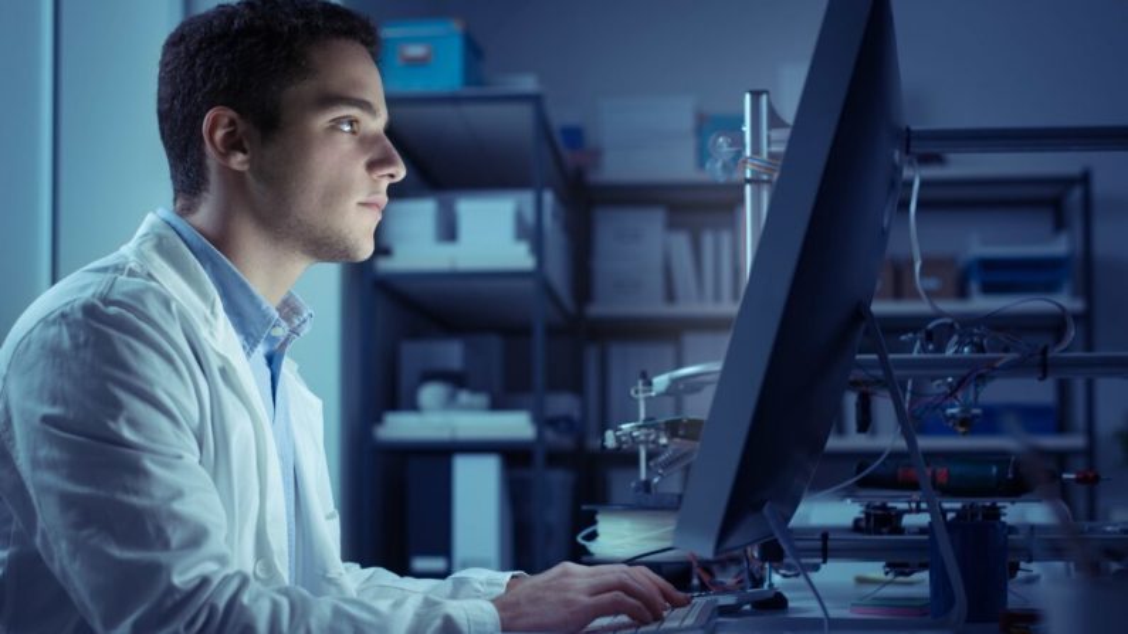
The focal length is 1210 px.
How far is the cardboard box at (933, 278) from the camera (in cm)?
369.1
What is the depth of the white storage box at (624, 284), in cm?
379.1
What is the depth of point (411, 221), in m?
2.936
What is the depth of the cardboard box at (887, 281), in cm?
367.4
